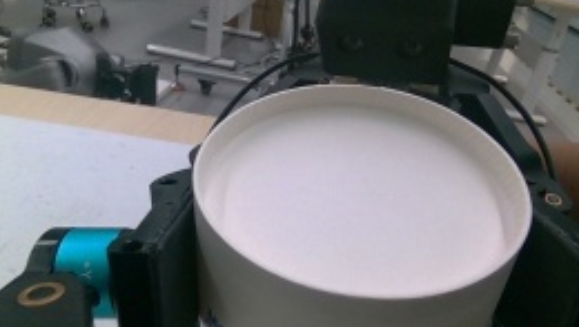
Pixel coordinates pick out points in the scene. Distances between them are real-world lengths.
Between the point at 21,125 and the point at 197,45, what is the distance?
8.757 feet

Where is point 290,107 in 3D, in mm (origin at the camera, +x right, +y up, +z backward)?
(0, 11, -99)

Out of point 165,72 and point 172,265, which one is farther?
point 165,72

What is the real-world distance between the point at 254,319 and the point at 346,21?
0.098m

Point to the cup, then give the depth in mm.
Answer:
(361,221), 78 mm

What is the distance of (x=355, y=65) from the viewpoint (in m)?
0.157

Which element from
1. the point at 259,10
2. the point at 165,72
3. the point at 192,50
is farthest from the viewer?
the point at 259,10

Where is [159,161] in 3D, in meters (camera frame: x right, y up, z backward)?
(-0.113, 0.002, -0.425)

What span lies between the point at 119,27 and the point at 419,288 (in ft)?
10.776

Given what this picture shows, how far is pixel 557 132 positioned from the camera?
2696mm

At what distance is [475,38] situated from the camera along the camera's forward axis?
157 millimetres

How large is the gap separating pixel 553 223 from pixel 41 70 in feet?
6.256

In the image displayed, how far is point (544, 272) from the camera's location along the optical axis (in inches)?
3.13

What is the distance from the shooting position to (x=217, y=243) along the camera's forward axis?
7.5 cm

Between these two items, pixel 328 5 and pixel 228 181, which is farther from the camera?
pixel 328 5

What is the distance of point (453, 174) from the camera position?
0.086 m

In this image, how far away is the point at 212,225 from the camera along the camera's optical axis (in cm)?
7.5

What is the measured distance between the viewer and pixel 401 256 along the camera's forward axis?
2.88 inches
